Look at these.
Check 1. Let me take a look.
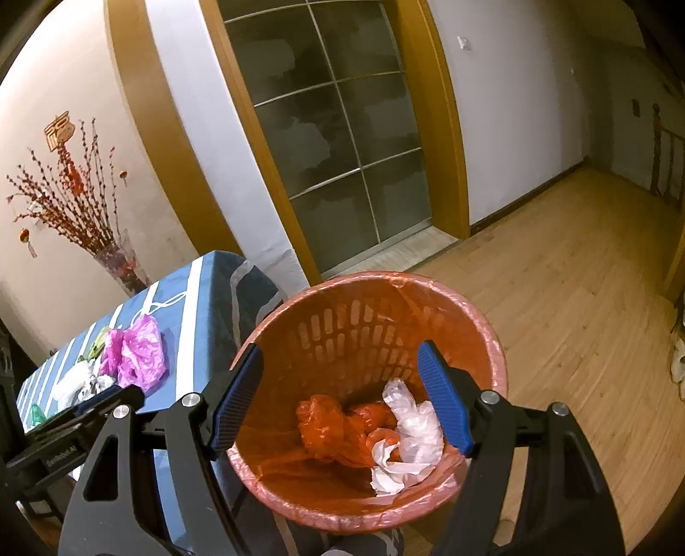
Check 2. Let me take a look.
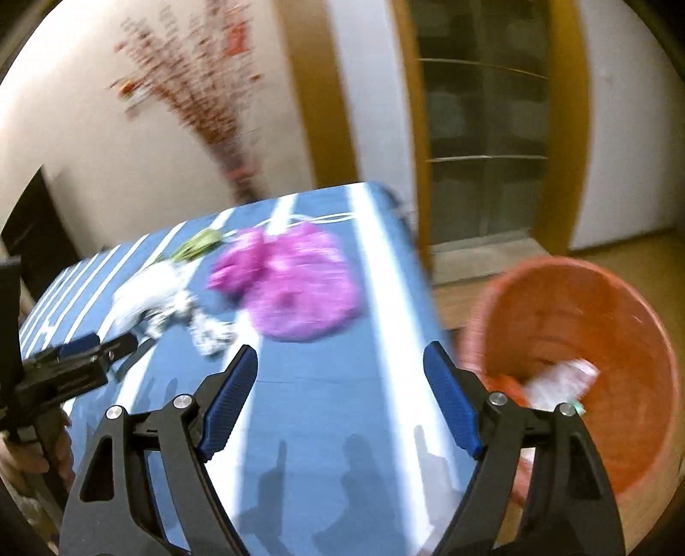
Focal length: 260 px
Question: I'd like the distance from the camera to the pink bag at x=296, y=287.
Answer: 0.225 meters

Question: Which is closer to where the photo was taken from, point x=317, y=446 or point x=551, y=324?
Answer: Point x=317, y=446

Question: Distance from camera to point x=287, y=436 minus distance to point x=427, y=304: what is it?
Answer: -0.072 meters

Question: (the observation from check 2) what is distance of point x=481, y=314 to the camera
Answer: 0.209 meters

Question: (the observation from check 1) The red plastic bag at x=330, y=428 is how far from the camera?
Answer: 0.268 meters

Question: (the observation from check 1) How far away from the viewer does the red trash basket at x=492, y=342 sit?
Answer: 0.200 meters

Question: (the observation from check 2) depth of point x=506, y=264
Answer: 1.292 meters

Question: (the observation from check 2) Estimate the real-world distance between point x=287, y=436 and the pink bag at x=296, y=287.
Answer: 0.123 meters

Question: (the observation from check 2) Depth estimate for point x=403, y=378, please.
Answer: 0.171 meters

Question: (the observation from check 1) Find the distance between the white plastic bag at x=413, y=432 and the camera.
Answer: 0.319 meters

